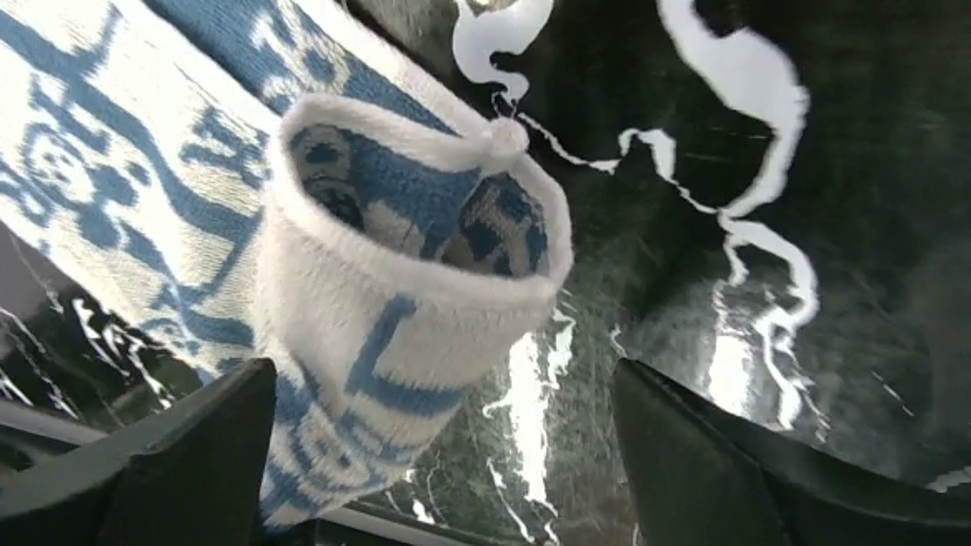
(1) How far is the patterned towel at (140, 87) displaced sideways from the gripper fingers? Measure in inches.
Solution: From here, 2.9 inches to the left.
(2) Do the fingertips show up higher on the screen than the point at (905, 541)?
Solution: Yes.
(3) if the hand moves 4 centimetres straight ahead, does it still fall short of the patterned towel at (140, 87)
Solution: Yes.
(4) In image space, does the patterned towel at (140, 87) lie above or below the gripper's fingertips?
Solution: In the picture, the patterned towel at (140, 87) is above the gripper's fingertips.
